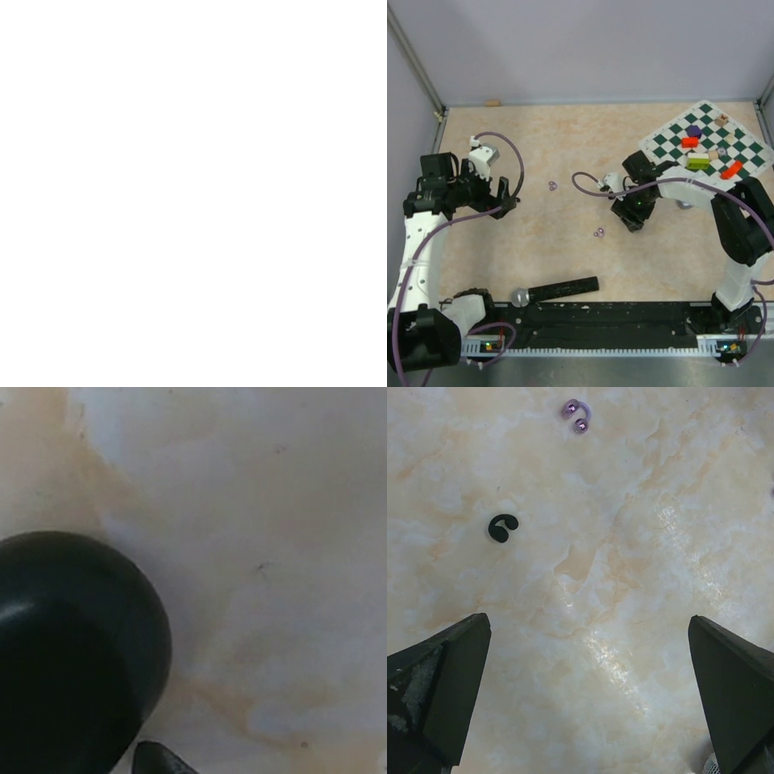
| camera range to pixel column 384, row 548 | 5 inches |
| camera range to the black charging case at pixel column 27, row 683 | 5 inches |
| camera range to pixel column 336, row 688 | 6 inches |
